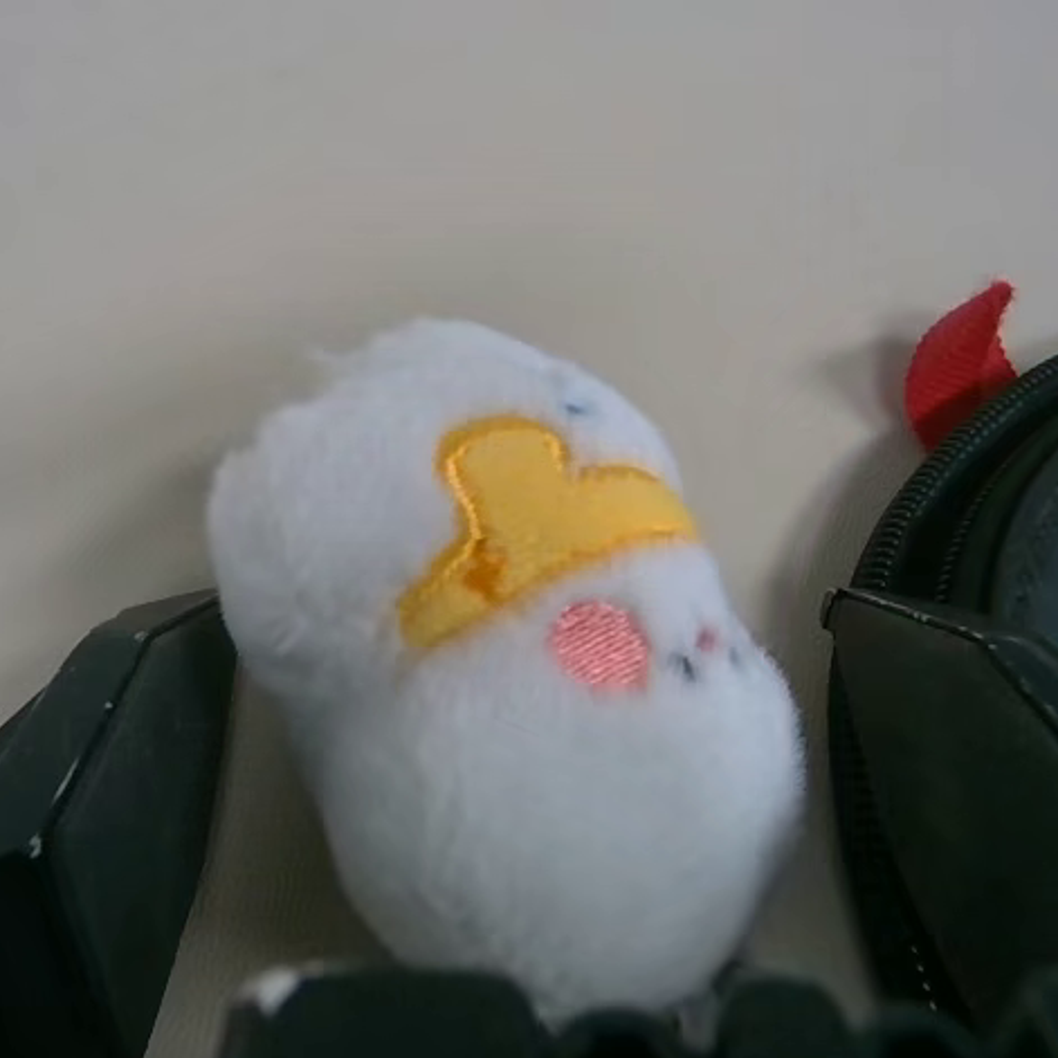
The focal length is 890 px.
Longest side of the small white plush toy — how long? around 6.8 cm
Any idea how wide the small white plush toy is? That'd be about 4.4 cm.
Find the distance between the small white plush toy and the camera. It's 7.2 cm away.
